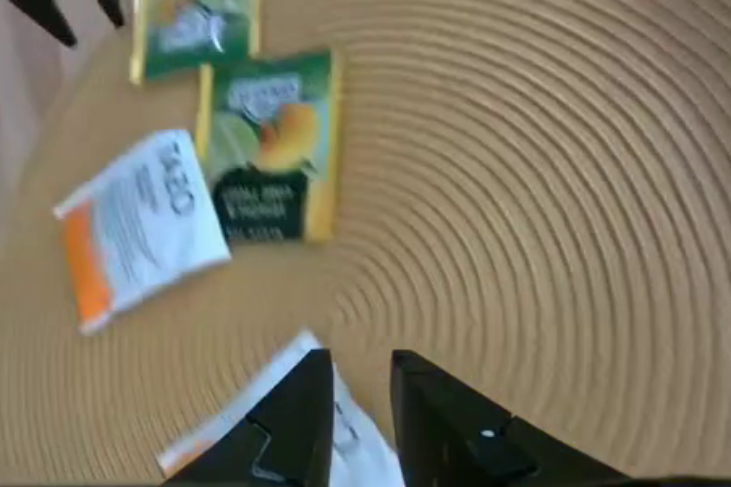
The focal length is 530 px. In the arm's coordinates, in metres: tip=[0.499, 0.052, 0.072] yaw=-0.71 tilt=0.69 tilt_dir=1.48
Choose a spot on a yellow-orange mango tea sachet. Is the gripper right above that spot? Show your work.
Yellow-orange mango tea sachet: at (267, 120)
Going straight down, the gripper lands at: (446, 383)
Gap right in the image ~ -0.065 m
Gap up in the image ~ 0.105 m
Image right, in the arm's axes = (cos(yaw), sin(yaw)) = (cos(-0.71), sin(-0.71)) = (0.758, -0.652)
Image up, in the arm's axes = (-sin(yaw), cos(yaw)) = (0.652, 0.758)
Move = gap right * image right + gap up * image up = -0.065 * (0.758, -0.652) + 0.105 * (0.652, 0.758) = (0.019, 0.122) m
Target = tip + move = (0.499, 0.052) + (0.019, 0.122) = (0.518, 0.174) m
Distance to move = sqrt(0.019**2 + 0.122**2) = 0.123 m
Lined up (within 0.02 m)? 0.123 >= 0.02, so no
